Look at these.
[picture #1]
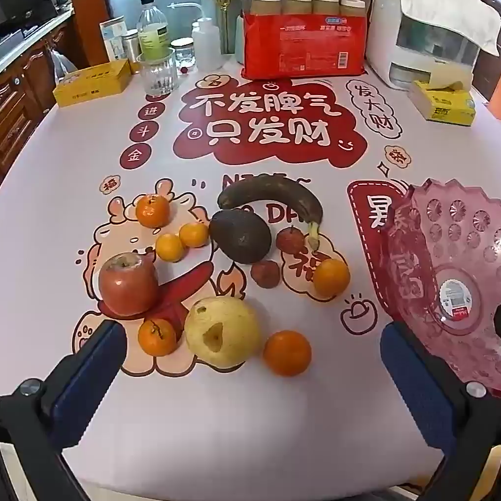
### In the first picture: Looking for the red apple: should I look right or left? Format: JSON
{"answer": "left"}

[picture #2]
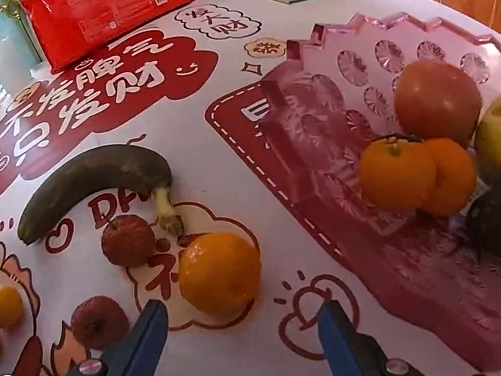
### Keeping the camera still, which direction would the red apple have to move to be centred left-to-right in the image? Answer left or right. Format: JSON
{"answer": "left"}

